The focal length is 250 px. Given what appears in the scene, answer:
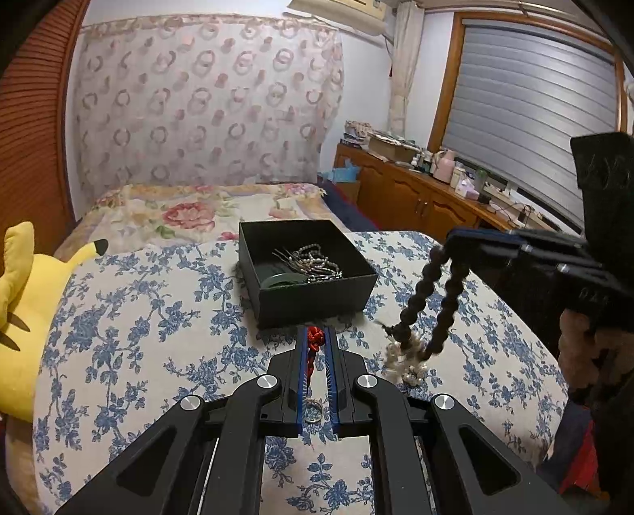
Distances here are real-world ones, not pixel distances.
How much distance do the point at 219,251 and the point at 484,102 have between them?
2089 mm

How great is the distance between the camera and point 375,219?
1.92 m

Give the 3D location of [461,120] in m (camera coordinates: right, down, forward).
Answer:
(1.155, -1.117, 1.528)

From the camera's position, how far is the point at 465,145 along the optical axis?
156.1cm

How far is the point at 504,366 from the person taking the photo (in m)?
0.24

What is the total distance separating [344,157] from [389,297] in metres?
2.10

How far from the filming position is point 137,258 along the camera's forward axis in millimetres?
288

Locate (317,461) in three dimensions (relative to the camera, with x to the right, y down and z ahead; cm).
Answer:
(0.0, 15.2, 14.0)

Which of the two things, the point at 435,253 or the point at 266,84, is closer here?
the point at 435,253

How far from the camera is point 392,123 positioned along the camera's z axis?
6.357 ft

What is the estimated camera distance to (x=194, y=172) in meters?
1.80

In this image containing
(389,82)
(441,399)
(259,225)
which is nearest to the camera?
(441,399)

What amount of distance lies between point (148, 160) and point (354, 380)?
215.8 centimetres

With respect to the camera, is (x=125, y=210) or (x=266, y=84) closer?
(x=125, y=210)

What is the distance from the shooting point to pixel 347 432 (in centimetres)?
6.5

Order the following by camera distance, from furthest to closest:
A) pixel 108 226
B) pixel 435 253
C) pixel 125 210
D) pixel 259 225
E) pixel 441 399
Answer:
1. pixel 125 210
2. pixel 108 226
3. pixel 259 225
4. pixel 435 253
5. pixel 441 399

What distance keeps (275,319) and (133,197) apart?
1.24 meters

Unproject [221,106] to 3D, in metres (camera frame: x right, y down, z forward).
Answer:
(-0.749, -1.202, 1.604)

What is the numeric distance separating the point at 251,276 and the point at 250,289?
0.02m

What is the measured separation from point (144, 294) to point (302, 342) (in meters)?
0.24

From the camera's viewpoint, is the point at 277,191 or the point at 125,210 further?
the point at 277,191

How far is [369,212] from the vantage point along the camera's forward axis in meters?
1.96

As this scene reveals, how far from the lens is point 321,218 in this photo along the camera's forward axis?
3.941ft
